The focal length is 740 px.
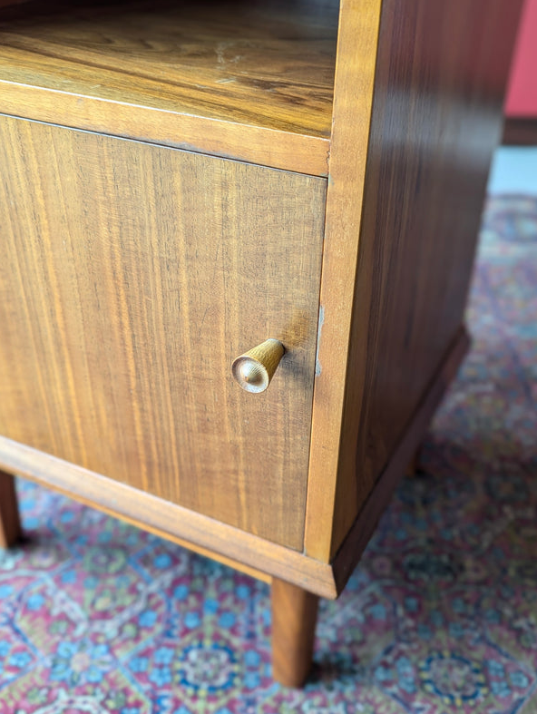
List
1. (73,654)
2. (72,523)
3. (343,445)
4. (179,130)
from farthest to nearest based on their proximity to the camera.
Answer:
(72,523)
(73,654)
(343,445)
(179,130)

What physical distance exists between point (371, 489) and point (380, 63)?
376 millimetres

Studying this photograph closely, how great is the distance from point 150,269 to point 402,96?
20 centimetres

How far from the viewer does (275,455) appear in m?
0.56

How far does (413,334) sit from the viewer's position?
2.24ft

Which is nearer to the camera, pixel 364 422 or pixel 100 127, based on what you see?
pixel 100 127

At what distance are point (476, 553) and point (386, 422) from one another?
1.05ft

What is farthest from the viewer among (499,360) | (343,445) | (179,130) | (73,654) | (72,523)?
(499,360)

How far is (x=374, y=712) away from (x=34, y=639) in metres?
0.35

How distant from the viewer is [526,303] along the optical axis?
1391mm

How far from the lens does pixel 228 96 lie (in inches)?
18.6

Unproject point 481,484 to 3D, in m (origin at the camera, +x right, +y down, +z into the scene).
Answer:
(0.28, 0.17, 0.99)

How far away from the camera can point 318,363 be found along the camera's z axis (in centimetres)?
50

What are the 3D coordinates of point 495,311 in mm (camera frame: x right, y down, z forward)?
(419, -83, 1369)

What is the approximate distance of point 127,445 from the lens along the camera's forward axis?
2.08 feet

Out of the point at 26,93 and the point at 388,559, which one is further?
the point at 388,559

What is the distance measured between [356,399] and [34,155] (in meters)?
0.29

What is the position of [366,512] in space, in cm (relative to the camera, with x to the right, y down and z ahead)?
(8, 13, 64)

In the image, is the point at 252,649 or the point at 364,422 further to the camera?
the point at 252,649

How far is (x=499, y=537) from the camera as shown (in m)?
0.91

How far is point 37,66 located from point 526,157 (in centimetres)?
184

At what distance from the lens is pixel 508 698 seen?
0.72m

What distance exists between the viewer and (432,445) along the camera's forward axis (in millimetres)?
1056
